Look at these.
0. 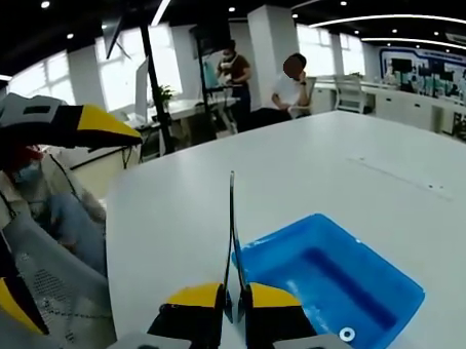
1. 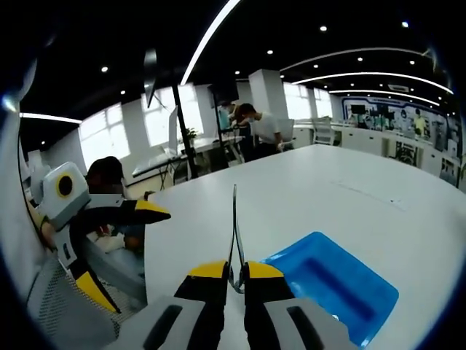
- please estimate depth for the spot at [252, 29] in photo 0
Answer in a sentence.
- The spot at [252, 29] in photo 0 is at a depth of 3.67 m.
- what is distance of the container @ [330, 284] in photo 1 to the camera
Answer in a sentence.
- The container @ [330, 284] in photo 1 lies at roughly 0.15 m from the camera.
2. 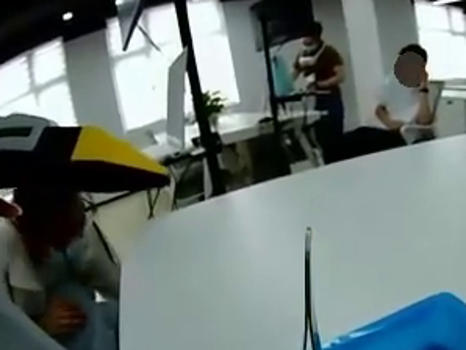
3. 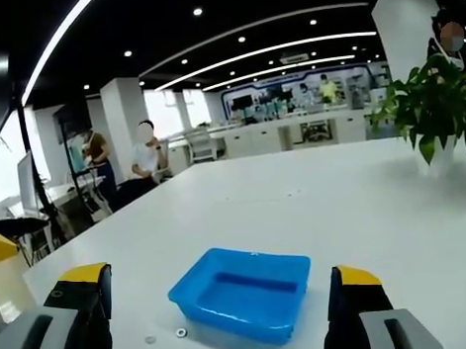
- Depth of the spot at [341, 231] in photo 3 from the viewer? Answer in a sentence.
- Along the camera's viewing axis, the spot at [341, 231] in photo 3 is 0.36 m out.
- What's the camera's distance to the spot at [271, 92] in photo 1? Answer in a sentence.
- Measured from the camera, the spot at [271, 92] in photo 1 is 3.42 m away.
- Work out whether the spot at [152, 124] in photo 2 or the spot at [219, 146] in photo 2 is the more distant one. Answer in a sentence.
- Between the spot at [219, 146] in photo 2 and the spot at [152, 124] in photo 2, the one that lies farther from the camera is the spot at [152, 124] in photo 2.
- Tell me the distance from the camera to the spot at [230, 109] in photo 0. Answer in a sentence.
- In camera coordinates, the spot at [230, 109] in photo 0 has a depth of 2.49 m.
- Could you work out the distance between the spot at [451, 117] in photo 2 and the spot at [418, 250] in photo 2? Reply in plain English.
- Straight-line distance, the spot at [451, 117] in photo 2 to the spot at [418, 250] in photo 2: 2.97 m.
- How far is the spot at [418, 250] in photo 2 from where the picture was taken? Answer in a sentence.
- Relative to the camera, the spot at [418, 250] in photo 2 sits at a depth of 0.35 m.
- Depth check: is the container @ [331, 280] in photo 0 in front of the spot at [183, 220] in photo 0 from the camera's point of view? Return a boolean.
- true
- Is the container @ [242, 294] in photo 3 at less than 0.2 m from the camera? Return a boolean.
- false
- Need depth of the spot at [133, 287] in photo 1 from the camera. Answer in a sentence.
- Looking through the camera, the spot at [133, 287] in photo 1 is about 0.18 m away.
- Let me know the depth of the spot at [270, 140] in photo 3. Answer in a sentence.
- In camera coordinates, the spot at [270, 140] in photo 3 has a depth of 2.70 m.
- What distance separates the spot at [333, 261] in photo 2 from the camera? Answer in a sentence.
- In camera coordinates, the spot at [333, 261] in photo 2 has a depth of 0.38 m.
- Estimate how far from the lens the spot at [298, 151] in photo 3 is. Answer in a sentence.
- From where the picture was taken, the spot at [298, 151] in photo 3 is about 1.04 m away.
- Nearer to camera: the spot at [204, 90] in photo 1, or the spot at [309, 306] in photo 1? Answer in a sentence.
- Depth-wise, of the spot at [204, 90] in photo 1 and the spot at [309, 306] in photo 1, the nearer is the spot at [309, 306] in photo 1.
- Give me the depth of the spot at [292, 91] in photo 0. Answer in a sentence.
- The range from the camera to the spot at [292, 91] in photo 0 is 2.09 m.
